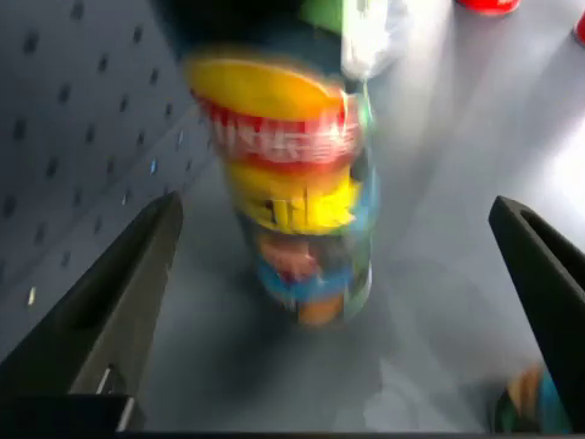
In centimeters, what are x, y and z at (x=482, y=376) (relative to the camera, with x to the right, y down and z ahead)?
(9.9, 8.2, 20.1)

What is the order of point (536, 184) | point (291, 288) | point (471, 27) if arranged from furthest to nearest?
1. point (471, 27)
2. point (536, 184)
3. point (291, 288)

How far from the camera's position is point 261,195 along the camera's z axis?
4.94 inches

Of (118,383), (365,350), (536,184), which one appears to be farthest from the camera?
(536,184)

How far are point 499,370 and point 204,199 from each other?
212 millimetres

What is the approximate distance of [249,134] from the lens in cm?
10.5

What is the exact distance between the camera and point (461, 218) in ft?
0.853

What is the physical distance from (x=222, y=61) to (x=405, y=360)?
181mm

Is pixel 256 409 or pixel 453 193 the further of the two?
pixel 453 193

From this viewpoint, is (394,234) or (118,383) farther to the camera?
(394,234)

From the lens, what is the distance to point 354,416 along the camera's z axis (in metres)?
0.197

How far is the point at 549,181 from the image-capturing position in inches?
10.70

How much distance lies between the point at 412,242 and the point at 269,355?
113mm

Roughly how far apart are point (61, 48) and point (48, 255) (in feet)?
0.352

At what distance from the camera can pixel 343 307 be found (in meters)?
0.198

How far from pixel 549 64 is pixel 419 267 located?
25.1cm

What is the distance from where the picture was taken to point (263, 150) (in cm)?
10.9

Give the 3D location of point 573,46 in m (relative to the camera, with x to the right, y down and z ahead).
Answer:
(0.261, -0.160, 0.357)

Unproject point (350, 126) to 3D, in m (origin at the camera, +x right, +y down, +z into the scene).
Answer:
(0.016, -0.026, 0.110)

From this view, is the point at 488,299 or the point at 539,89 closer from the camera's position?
the point at 488,299

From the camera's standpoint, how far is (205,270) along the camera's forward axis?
0.254m

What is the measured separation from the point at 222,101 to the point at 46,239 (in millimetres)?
169

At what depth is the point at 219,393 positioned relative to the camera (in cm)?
21.0
